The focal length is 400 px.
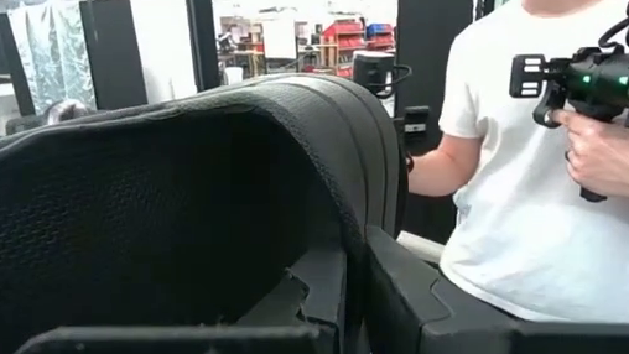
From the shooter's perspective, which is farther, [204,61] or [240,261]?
[204,61]

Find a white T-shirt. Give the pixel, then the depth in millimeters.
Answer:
(533, 194), 606 millimeters

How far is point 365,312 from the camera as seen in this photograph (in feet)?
0.291

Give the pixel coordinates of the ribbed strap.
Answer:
(349, 225)

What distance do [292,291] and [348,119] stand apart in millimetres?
60

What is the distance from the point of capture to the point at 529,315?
62.5cm

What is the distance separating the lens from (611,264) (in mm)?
563

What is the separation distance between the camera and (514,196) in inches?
24.46

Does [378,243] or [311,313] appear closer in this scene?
[311,313]

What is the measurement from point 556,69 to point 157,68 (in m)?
3.522

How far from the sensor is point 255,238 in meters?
0.157

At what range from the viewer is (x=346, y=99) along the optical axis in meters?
0.125

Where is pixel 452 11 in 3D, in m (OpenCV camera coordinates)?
(0.792, -0.949, 2.282)

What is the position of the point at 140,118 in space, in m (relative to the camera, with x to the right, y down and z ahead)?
(-0.047, -0.016, 0.107)

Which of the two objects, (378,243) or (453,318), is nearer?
(453,318)

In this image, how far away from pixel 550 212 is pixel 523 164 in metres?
0.081

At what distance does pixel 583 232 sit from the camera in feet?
1.865

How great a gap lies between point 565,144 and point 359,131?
1.829ft

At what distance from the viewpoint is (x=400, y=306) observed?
6.6cm
